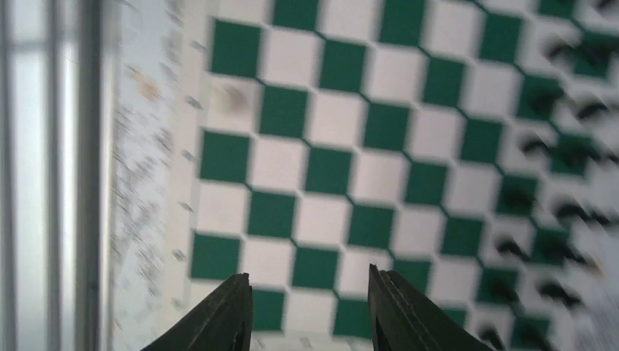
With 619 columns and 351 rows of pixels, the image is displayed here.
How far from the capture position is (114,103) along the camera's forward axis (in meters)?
0.213

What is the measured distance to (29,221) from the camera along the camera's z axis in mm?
215

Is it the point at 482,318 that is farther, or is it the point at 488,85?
the point at 482,318

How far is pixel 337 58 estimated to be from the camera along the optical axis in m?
0.218

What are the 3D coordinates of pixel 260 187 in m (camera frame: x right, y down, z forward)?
(-0.036, 0.007, 0.226)

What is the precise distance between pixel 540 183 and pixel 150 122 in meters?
0.294

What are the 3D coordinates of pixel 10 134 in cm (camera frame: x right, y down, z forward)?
(-20.0, -2.9, 20.6)

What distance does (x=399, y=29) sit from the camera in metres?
0.218

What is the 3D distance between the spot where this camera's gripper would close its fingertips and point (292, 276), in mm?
147

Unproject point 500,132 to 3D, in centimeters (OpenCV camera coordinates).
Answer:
(14.2, -3.4, 23.3)

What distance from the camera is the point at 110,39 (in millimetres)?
207

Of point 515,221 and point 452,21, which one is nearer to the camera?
point 452,21

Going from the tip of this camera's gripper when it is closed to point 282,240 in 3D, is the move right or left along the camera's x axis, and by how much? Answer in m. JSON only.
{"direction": "left", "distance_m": 0.023}

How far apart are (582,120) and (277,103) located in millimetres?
230

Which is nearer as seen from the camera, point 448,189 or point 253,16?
point 253,16

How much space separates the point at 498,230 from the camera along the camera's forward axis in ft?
0.799

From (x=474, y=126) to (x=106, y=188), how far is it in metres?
0.271

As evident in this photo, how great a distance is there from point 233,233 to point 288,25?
15.1 centimetres

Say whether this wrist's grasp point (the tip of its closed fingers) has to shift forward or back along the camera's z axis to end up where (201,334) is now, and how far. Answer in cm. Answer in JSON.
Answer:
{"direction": "back", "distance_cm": 3.6}

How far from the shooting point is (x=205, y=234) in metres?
0.227

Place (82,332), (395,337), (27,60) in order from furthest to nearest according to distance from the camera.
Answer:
(82,332), (27,60), (395,337)

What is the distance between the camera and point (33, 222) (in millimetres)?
215

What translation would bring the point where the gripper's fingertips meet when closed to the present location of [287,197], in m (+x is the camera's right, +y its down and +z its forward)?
(-0.019, -0.020, 0.133)

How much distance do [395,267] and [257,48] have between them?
189mm

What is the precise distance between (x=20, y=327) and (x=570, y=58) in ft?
1.463

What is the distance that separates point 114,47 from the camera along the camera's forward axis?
0.208 metres

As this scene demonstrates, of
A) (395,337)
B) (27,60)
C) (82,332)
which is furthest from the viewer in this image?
(82,332)
